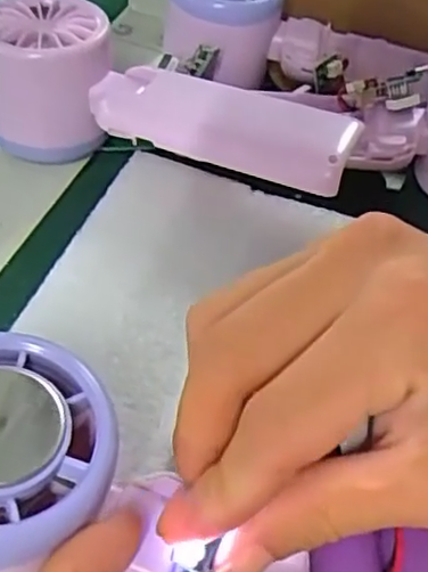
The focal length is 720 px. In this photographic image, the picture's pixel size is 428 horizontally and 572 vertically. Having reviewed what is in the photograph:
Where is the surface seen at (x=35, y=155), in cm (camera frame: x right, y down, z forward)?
(-7.8, -5.7, 31.3)

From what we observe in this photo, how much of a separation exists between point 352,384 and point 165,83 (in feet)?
0.615

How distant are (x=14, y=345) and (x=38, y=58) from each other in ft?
0.469

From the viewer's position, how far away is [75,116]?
30.3 centimetres

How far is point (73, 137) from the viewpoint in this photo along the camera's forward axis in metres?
0.308

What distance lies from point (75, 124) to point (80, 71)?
2.4 cm

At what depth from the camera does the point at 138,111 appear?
0.288 metres

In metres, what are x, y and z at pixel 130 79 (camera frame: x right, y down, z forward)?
(-0.036, -0.088, 0.302)

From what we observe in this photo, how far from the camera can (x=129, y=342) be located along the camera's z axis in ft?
0.833

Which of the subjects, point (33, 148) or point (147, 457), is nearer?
point (147, 457)

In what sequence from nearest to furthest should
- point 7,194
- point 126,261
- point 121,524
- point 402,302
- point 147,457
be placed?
1. point 402,302
2. point 121,524
3. point 147,457
4. point 126,261
5. point 7,194

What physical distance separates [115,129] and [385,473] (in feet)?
0.591

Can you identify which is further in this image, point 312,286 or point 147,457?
point 147,457

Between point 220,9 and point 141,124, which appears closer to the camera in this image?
point 141,124

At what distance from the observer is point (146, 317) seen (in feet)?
0.857

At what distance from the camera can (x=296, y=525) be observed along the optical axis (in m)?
0.171

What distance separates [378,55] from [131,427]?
23.7 cm

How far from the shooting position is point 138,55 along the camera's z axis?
0.383 meters

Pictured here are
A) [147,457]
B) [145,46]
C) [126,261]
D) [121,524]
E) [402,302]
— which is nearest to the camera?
[402,302]

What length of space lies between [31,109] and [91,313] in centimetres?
9.6

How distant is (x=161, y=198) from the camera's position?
29.6 centimetres

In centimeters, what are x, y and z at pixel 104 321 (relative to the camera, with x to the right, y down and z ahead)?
(-3.9, 1.2, 25.8)

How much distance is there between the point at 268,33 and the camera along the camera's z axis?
0.331 m
